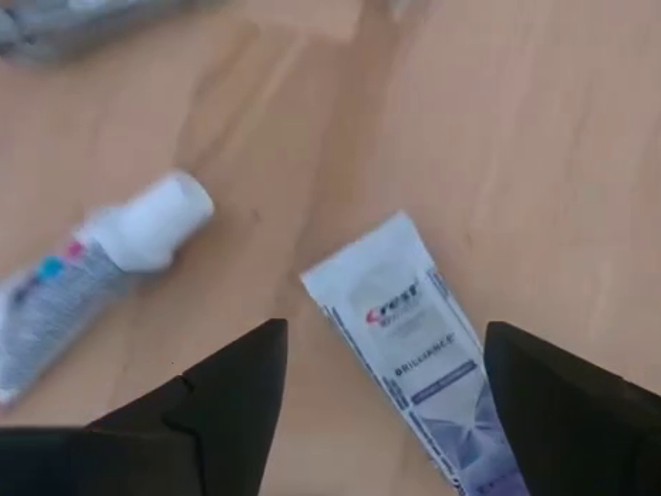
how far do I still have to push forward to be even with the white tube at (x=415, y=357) 0.4 in
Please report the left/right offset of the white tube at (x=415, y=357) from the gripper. 0.3 in to the right
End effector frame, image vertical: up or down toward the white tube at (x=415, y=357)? down
